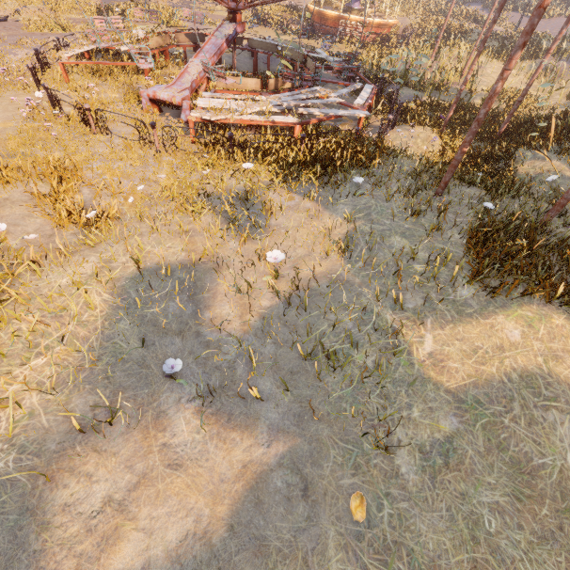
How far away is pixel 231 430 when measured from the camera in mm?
3544

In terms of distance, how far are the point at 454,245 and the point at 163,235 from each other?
558 cm

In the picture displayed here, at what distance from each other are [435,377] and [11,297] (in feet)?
19.6

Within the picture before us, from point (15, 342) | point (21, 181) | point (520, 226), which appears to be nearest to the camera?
point (15, 342)

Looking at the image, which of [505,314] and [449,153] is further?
[449,153]

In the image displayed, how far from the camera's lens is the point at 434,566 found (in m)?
2.73

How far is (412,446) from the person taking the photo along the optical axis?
3.47 meters

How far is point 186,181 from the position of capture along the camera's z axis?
7.38 meters

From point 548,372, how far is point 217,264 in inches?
202

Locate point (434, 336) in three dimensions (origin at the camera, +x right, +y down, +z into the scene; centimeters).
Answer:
(223, 77, 451)

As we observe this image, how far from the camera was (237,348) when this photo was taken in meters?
4.44

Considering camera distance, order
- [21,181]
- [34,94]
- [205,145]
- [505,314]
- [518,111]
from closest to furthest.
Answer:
[505,314]
[21,181]
[205,145]
[34,94]
[518,111]

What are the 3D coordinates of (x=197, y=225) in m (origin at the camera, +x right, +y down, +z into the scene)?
(-1.63, -1.10, 5.55)

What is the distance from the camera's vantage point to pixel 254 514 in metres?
2.97

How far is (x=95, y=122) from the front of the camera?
8.71 meters

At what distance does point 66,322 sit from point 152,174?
462 cm

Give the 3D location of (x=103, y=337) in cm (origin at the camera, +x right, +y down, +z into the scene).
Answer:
(-255, 74, 421)

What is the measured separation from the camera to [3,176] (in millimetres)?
6411

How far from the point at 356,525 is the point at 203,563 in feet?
4.83

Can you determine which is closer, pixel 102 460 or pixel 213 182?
pixel 102 460

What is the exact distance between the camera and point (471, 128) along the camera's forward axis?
19.8ft

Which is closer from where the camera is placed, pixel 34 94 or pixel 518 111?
pixel 34 94

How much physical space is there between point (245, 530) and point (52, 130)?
10.6 metres
